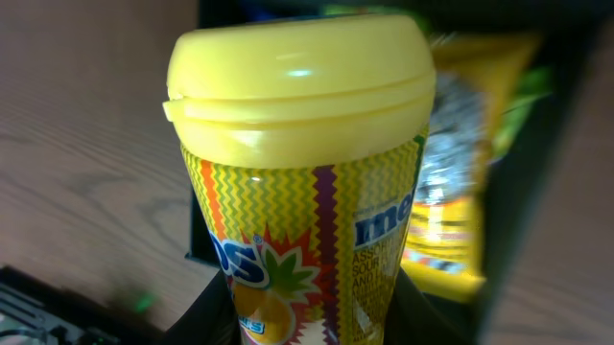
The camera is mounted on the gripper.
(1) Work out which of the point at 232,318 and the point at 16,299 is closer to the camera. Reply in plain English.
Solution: That's the point at 232,318.
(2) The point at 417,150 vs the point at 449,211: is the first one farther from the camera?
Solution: nope
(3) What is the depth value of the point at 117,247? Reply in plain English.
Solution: Roughly 35.8 cm.
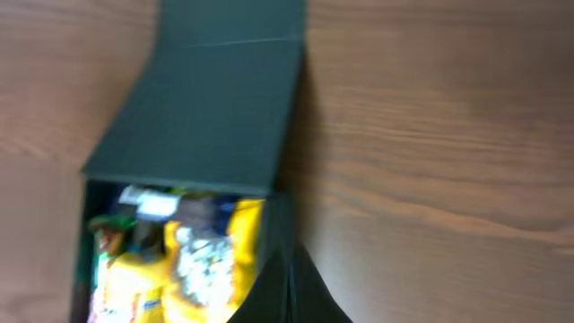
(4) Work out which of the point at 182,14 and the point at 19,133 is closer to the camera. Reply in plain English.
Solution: That's the point at 182,14.
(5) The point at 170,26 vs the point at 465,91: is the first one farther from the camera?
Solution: yep
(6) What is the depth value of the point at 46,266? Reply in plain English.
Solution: Roughly 40.0 cm.
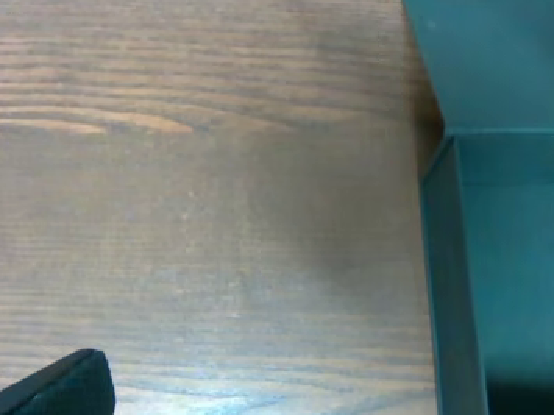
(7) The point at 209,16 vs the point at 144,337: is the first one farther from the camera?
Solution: yep
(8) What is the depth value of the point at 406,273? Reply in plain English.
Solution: Roughly 33.5 cm.
